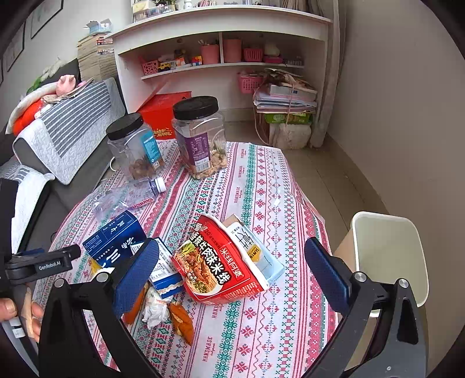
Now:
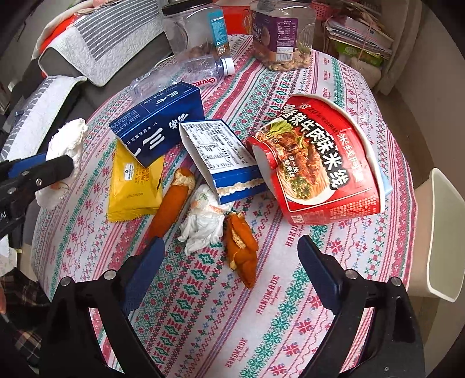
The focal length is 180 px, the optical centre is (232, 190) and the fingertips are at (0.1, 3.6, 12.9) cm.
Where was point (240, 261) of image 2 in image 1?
[182, 331]
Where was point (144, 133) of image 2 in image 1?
[106, 253]
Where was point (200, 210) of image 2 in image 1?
[151, 303]
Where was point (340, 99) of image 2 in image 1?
[249, 195]
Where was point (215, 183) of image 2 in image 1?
[156, 287]
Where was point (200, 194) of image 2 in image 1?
[149, 294]
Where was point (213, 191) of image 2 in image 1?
[157, 291]
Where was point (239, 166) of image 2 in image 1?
[170, 274]
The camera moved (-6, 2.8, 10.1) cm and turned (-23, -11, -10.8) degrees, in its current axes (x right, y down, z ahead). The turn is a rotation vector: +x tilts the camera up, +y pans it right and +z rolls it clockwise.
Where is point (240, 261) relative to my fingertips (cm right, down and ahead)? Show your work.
In image 1: (182, 331)
Lens distortion: too large to triangulate
Estimated depth ≈ 14.8 cm
Right of the camera ≈ 0.7 cm
Down from the camera ≈ 6.3 cm
Offset = (right, down, depth) − fingertips = (0.7, 6.3, 14.8) − (0.1, 3.6, 12.9) = (0.6, 2.7, 1.9) cm
If I closed now, would that point be between the fingertips? no
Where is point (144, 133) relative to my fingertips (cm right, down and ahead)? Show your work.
In image 1: (106, 253)
Lens distortion: too large to triangulate
Estimated depth ≈ 17.1 cm
Right of the camera ≈ -9.5 cm
Down from the camera ≈ -6.1 cm
Offset = (right, down, depth) − fingertips = (-9.5, -6.1, 17.1) − (0.1, 3.6, 12.9) = (-9.6, -9.7, 4.2) cm
If I closed now, would that point be between the fingertips? no
